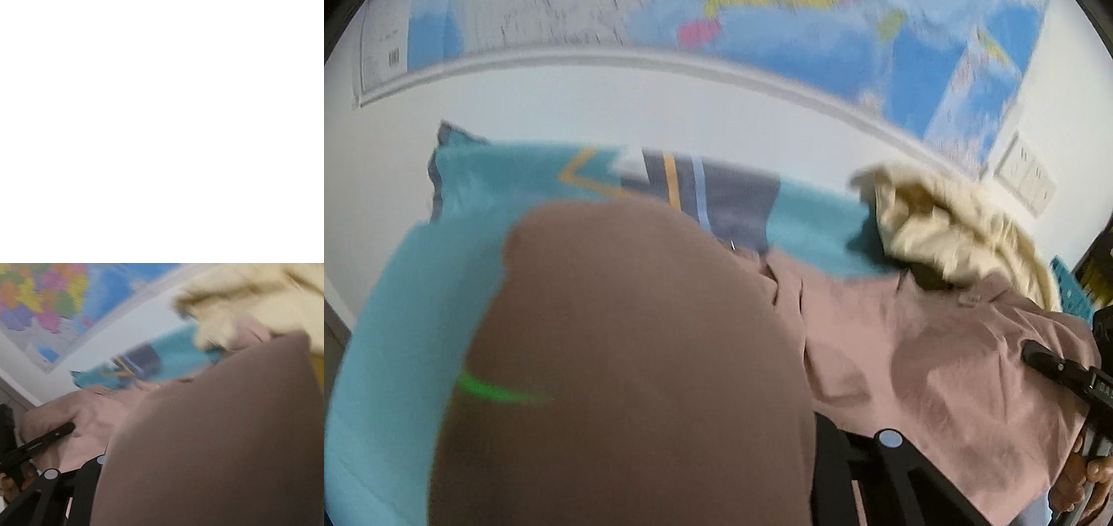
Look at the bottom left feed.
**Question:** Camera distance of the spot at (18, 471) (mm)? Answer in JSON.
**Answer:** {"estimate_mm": 189}

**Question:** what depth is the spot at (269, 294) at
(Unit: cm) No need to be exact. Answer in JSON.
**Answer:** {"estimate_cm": 15}

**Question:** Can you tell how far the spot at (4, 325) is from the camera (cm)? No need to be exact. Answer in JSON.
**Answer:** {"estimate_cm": 49}

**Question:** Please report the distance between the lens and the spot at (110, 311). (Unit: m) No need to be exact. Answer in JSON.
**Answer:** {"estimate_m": 0.36}

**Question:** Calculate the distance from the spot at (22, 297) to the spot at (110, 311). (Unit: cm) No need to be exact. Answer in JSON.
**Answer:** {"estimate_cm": 34}

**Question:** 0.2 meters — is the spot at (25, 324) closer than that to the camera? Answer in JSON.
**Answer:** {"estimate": false}

